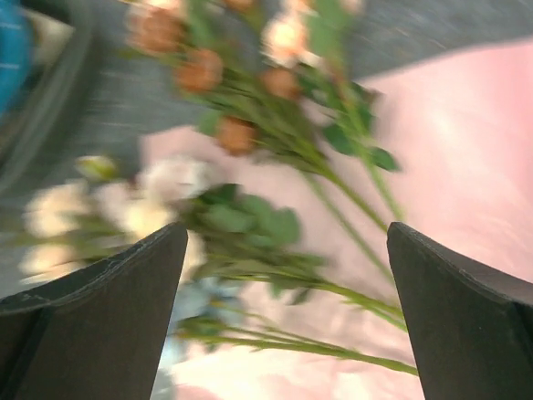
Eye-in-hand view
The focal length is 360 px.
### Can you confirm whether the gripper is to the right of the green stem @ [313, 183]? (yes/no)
No

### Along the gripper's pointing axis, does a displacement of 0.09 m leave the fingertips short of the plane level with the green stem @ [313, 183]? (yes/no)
Yes

